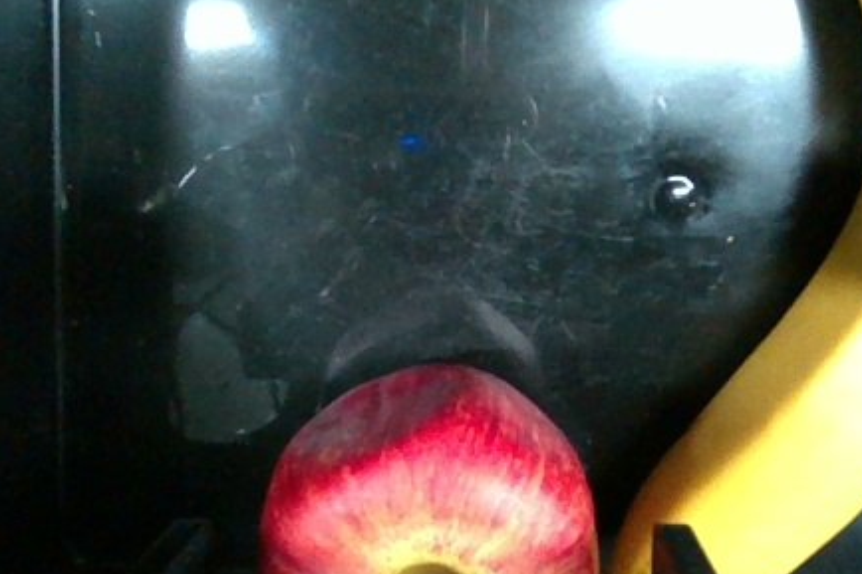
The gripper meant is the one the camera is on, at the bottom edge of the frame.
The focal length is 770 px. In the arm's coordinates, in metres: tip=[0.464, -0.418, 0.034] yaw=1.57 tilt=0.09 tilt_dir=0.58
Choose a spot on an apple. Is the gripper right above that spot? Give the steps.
Apple: pixel (430, 557)
Going straight down, the gripper lands at: (432, 569)
Offset right in the picture ≈ 0.001 m
Offset up in the picture ≈ 0.017 m
Picture right, in the arm's axes = (cos(yaw), sin(yaw)) = (cos(1.57), sin(1.57)) = (0.001, 1.000)
Picture up, in the arm's axes = (-sin(yaw), cos(yaw)) = (-1.000, 0.001)
Move = offset right × picture right + offset up × picture up = 0.001 × (0.001, 1.000) + 0.017 × (-1.000, 0.001) = (-0.017, 0.001) m
Goal = tip + move = (0.464, -0.418) + (-0.017, 0.001) = (0.447, -0.417) m
Distance to move = √((-0.017)² + 0.001²) = 0.017 m
Lined up (within 0.02 m)? 0.017 < 0.02, so yes
